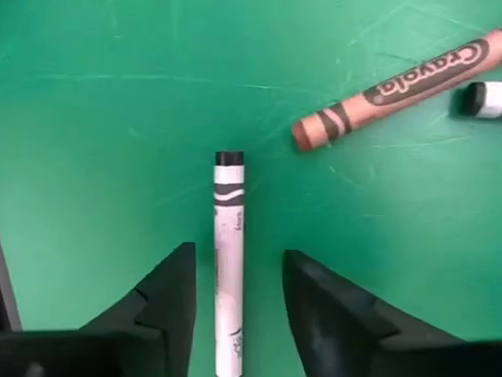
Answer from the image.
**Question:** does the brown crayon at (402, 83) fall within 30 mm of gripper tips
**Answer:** Nope

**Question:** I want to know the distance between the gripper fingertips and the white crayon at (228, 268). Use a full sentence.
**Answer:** Distance from the claw tips to the white crayon at (228, 268) is estimated at 0.8 in.

